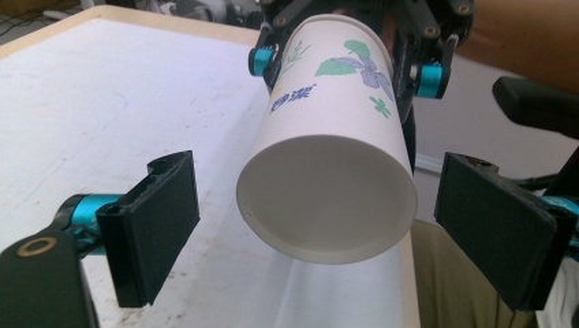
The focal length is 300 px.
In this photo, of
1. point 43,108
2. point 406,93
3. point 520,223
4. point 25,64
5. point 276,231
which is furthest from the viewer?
point 25,64

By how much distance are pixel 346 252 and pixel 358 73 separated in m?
0.06

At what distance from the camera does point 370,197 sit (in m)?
0.08

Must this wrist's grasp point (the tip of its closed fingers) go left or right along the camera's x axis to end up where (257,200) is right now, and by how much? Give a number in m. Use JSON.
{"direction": "left", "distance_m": 0.018}

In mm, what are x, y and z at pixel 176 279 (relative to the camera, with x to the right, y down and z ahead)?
(-78, 79, 203)

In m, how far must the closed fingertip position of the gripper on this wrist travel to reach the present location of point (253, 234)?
0.14

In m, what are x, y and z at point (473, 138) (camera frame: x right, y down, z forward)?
(0.836, -0.115, 1.342)

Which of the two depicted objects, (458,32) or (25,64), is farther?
(25,64)

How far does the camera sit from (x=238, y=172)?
0.917 ft

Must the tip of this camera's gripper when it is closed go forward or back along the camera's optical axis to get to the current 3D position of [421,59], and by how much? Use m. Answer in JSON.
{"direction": "forward", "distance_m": 0.035}

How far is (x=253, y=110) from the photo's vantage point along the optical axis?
353 mm

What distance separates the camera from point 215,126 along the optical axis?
0.33m

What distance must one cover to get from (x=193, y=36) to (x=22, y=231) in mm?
379

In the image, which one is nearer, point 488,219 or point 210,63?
point 488,219

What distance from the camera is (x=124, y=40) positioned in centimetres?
45.3

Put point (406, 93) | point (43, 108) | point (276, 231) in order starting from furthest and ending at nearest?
point (43, 108)
point (406, 93)
point (276, 231)

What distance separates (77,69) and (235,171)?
0.917 ft

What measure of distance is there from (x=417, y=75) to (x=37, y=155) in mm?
322

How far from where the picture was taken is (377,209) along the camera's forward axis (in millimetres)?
79

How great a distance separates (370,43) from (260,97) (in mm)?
250

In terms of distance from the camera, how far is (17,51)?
1.312 feet

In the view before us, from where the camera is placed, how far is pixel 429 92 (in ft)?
0.46

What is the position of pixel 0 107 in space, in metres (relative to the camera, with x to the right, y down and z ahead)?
(-0.306, -0.060, 0.312)

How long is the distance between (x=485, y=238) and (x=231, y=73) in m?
0.39

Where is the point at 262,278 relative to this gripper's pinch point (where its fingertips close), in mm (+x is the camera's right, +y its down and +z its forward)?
(-29, 73, 96)

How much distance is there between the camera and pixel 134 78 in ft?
1.24
